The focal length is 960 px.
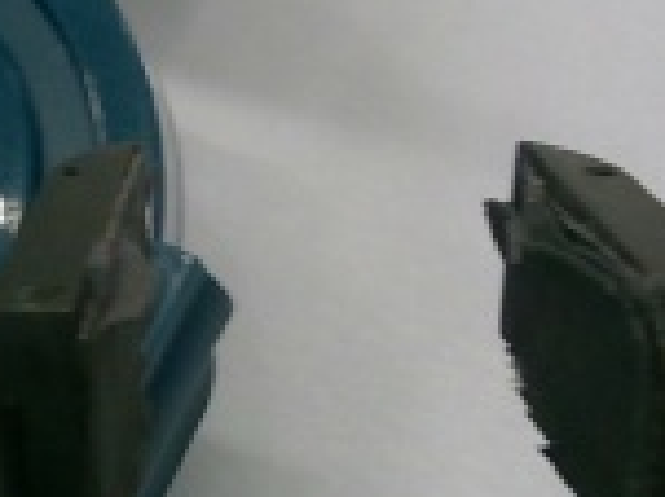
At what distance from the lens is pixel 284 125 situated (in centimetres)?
22.8

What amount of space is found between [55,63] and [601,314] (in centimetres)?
10.6

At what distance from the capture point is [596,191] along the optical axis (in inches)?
3.73

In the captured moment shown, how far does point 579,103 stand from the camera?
225 mm

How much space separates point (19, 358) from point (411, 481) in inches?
5.44

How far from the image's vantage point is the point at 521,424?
0.663 ft

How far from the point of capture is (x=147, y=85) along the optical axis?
0.15 meters

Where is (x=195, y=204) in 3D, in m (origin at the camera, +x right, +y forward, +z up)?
(-0.032, 0.223, 0.010)

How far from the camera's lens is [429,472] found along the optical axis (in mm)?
200

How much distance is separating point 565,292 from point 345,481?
0.383 ft

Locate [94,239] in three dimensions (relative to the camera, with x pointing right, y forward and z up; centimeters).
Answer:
(-2.1, 8.2, 0.1)

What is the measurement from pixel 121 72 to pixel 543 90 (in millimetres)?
111

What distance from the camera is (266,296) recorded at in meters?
0.21

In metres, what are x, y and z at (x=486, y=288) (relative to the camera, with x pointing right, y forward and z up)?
(0.033, 0.212, -0.008)

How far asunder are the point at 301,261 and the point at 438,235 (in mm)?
31

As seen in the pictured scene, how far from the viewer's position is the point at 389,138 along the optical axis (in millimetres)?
226

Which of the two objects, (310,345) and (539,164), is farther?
(310,345)

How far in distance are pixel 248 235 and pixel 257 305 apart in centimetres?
1.7

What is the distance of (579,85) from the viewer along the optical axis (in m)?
0.23
